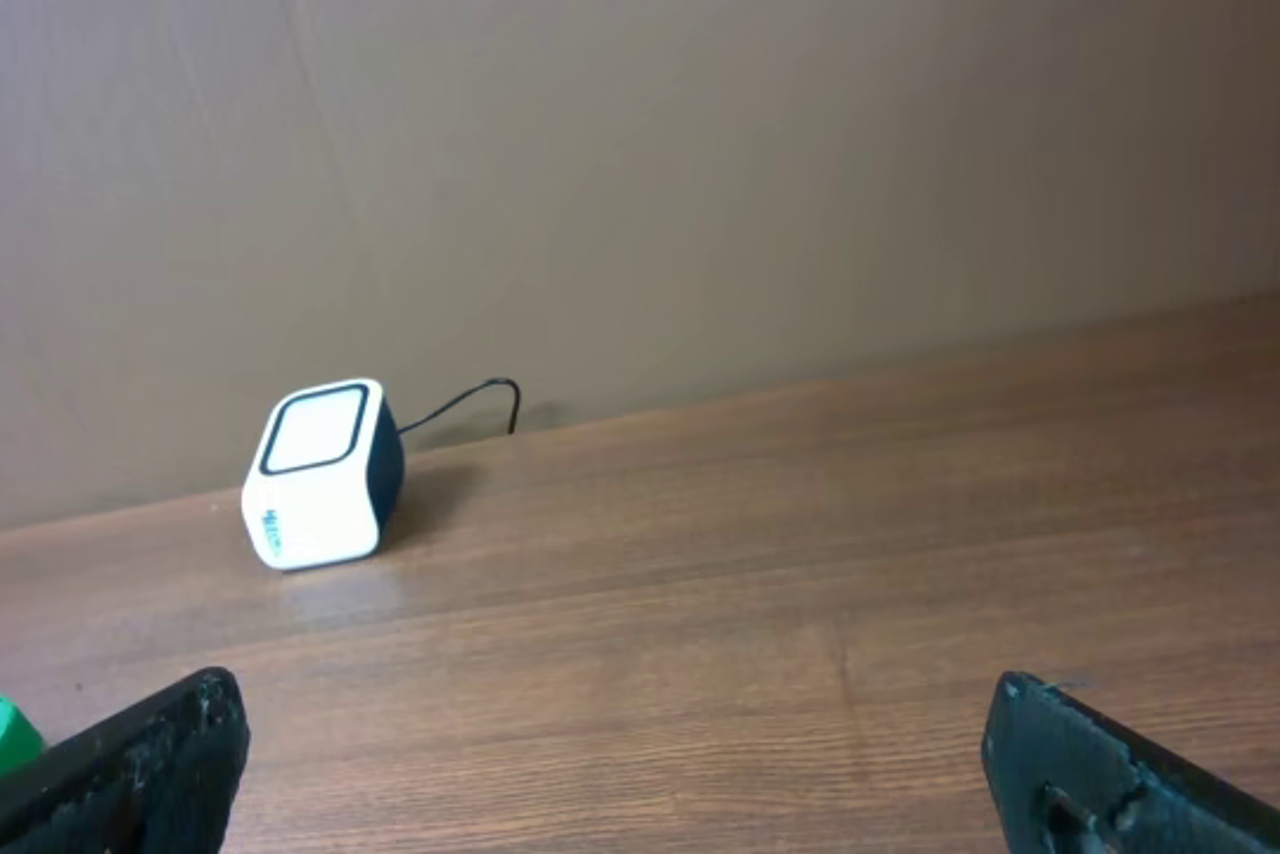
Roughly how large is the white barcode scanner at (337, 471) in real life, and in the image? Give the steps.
Physical size ≈ 10.9 cm
Edge pixels: (243, 489), (401, 459)
Apparent size = √((401 - 243)² + (489 - 459)²) = 161 px
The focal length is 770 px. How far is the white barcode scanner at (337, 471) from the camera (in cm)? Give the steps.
Depth = focal length × physical size / apparent size = 770 × 10.9 / 161 = 52.1 cm
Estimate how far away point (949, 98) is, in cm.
54.4
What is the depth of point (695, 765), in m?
0.311
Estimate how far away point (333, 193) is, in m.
0.590
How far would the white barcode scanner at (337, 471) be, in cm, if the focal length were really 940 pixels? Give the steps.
Depth = focal length × physical size / apparent size = 940 × 10.9 / 161 = 63.6 cm
